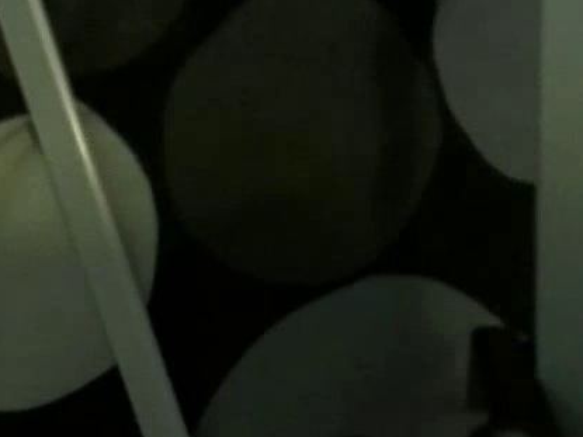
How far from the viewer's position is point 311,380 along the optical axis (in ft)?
0.620

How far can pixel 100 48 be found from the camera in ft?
0.602

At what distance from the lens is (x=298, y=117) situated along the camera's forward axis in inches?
7.51

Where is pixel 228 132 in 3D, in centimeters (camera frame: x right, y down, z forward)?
(-1.1, -1.5, 18.8)

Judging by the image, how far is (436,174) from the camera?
0.196m

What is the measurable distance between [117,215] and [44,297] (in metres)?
0.019

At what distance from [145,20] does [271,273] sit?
0.050m

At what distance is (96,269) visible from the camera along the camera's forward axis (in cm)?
18.2

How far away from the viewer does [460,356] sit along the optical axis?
0.198 meters

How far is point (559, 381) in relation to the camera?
14.2cm

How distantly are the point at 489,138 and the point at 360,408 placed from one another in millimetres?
57

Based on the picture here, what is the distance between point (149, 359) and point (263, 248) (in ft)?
0.094

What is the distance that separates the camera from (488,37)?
0.199 metres

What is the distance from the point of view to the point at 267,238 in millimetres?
189

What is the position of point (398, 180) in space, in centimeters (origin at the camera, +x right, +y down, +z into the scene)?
(2.0, -0.7, 19.5)

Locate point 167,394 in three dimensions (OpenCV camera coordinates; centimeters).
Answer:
(-2.2, 3.2, 18.4)

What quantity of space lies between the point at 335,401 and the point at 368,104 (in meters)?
0.056
